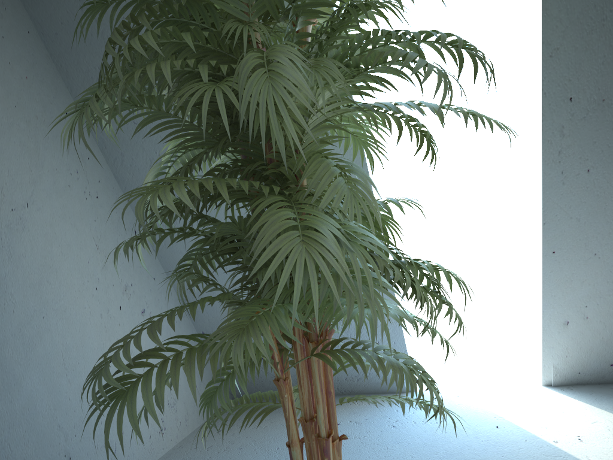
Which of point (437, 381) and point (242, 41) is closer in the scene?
point (242, 41)

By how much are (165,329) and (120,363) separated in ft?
5.99

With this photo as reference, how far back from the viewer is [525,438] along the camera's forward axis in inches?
85.9

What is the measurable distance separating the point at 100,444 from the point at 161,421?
448mm

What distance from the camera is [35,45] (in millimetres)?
1995

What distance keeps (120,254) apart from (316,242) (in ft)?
5.84

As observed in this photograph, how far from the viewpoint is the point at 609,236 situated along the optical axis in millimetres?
2210

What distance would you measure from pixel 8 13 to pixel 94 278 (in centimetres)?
102

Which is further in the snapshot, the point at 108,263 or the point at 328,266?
the point at 108,263

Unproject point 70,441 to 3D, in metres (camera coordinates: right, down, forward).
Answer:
(-0.85, 0.77, 1.92)

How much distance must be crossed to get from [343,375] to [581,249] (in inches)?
55.8

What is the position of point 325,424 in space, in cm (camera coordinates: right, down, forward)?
(4, 43, 118)

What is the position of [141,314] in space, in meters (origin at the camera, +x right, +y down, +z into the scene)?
(-0.76, 0.39, 2.45)

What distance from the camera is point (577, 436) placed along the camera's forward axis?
2.14 m

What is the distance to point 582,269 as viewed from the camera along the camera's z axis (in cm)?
233

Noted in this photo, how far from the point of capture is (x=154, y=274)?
8.50 feet

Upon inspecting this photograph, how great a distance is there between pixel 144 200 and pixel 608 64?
1.69m

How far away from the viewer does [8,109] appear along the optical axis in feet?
6.01

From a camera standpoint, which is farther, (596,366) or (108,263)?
(596,366)

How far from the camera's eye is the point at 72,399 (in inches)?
77.1

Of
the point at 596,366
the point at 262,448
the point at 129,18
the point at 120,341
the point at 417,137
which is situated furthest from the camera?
the point at 596,366

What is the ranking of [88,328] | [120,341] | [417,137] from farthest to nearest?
[88,328] → [417,137] → [120,341]

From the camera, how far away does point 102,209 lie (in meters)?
2.27
